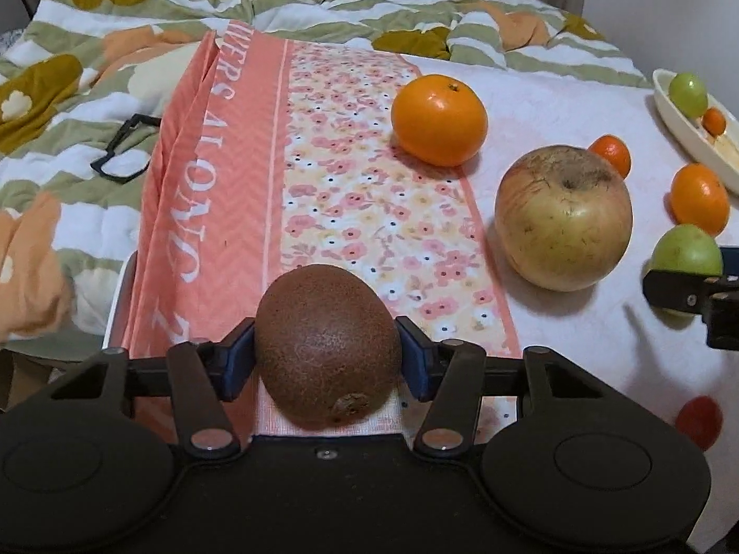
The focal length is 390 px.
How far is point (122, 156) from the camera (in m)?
0.534
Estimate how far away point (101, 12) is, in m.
0.705
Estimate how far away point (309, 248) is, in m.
0.196
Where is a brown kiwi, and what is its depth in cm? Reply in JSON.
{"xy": [327, 337], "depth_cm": 12.3}
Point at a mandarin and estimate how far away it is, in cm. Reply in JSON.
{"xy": [437, 117], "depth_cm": 20.4}
